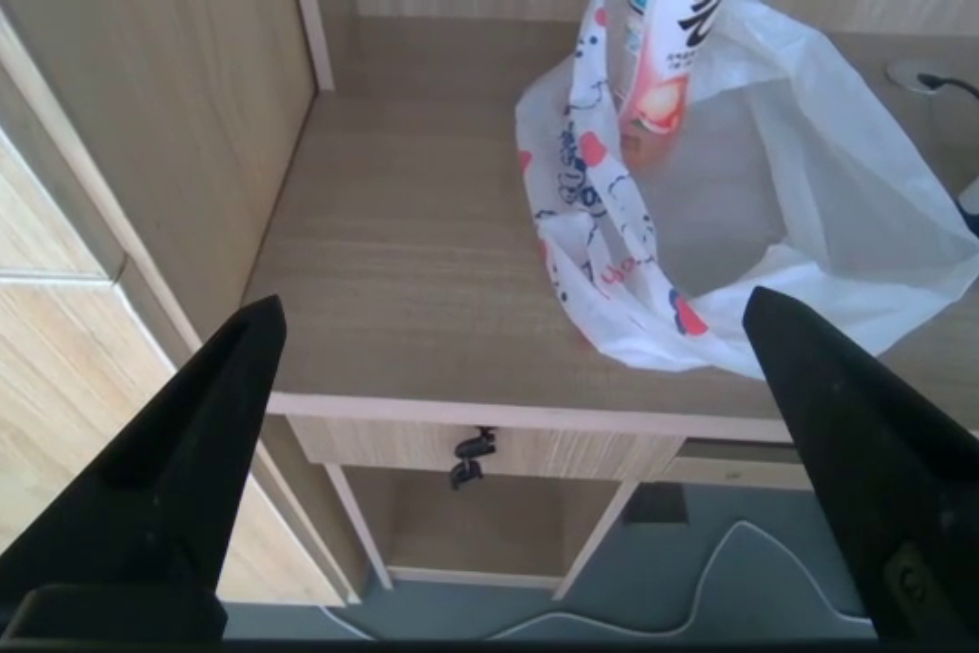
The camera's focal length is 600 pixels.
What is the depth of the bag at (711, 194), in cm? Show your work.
Physical size ≈ 26.1 cm
Endpoints: (560, 300), (865, 87)
Apparent size = √((865 - 560)² + (300 - 87)²) = 372 px
Depth = focal length × physical size / apparent size = 600 × 26.1 / 372 = 42.1 cm
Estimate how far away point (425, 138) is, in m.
0.506
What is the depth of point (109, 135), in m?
0.257
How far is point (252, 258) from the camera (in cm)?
43.0
